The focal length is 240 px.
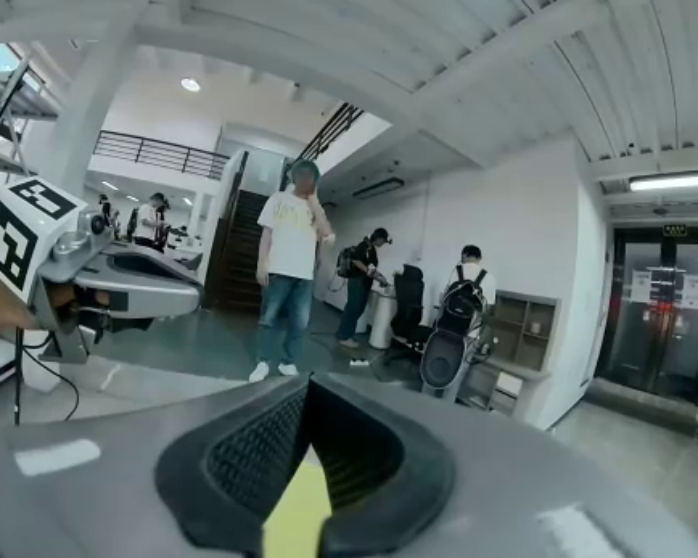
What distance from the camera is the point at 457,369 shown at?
5.992ft

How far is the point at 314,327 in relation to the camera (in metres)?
3.54

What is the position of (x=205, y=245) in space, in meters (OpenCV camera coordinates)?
(-1.970, -0.444, 2.957)

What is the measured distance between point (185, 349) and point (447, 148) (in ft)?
11.31

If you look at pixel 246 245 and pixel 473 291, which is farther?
pixel 246 245

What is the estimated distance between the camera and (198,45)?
1.05 m

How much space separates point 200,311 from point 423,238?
314.8 centimetres

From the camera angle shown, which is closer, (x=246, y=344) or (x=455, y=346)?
(x=455, y=346)

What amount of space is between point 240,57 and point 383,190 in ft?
8.50

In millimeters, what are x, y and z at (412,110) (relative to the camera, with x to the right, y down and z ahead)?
(601, -1457, 1845)

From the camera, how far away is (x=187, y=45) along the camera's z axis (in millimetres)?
1030

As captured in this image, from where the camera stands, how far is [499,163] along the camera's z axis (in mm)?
2360

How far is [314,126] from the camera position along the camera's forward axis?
608.3 centimetres

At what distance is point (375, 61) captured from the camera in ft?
4.85

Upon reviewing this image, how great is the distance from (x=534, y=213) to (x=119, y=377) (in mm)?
3645

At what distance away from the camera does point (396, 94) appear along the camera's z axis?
5.707ft

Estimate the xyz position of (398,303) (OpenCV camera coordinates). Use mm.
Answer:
(567, 280, 2829)

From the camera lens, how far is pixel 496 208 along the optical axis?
7.860ft

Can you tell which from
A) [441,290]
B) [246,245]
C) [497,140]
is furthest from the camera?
[246,245]

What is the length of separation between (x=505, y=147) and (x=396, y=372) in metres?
2.66

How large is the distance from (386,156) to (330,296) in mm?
3228

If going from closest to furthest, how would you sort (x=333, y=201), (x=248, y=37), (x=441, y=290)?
(x=248, y=37)
(x=441, y=290)
(x=333, y=201)
